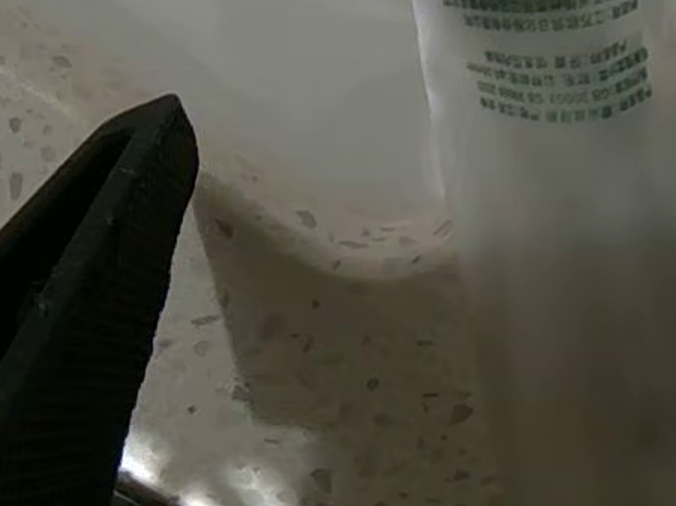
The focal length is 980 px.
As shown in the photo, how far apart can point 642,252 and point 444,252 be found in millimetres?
29

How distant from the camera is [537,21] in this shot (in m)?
0.12

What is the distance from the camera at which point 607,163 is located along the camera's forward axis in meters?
0.12

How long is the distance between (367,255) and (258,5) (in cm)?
5.8

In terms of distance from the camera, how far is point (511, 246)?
0.14m

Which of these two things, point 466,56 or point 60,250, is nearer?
point 60,250

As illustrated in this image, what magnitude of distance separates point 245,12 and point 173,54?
2.3cm

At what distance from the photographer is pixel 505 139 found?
12.8 centimetres

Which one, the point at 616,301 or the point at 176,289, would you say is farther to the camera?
the point at 176,289

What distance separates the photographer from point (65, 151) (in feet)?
0.47

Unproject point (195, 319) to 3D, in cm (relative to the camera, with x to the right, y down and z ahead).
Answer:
(-2.1, 1.0, 15.5)

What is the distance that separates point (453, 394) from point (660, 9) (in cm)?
6.8

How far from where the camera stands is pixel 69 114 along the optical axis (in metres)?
0.14

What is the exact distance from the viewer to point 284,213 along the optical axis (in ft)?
0.48

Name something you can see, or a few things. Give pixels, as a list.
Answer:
- clear-wrapped stick [585, 235]

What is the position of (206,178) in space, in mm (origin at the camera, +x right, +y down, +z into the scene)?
(-18, -11, 145)

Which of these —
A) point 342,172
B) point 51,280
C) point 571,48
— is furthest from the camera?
point 342,172

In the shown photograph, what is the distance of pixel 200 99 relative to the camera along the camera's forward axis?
0.15 metres
